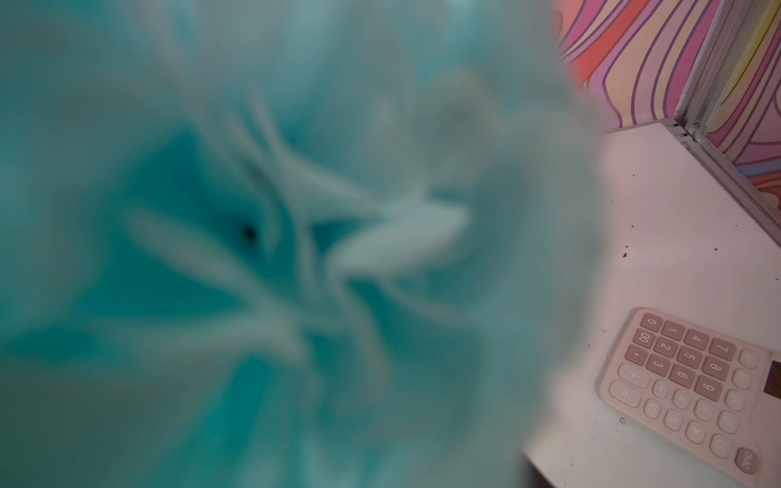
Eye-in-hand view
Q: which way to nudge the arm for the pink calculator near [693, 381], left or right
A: right
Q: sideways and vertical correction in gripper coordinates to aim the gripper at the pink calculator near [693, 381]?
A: right: 11.9in; down: 5.5in
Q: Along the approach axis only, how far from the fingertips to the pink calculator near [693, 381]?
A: 4.7in
